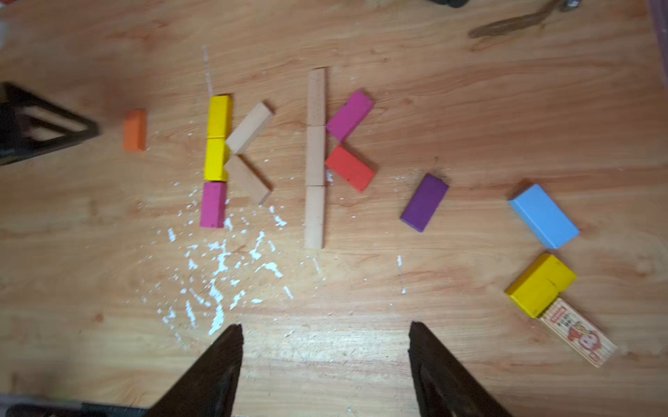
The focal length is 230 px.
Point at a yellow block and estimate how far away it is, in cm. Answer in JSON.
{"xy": [548, 277], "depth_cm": 24.3}
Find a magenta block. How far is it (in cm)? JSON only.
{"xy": [351, 115], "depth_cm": 30.5}
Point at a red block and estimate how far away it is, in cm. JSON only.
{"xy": [342, 162], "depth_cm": 30.1}
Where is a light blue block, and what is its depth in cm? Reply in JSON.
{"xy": [534, 206], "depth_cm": 25.2}
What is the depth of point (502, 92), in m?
0.284
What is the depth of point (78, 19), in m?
0.454
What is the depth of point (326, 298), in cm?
30.2
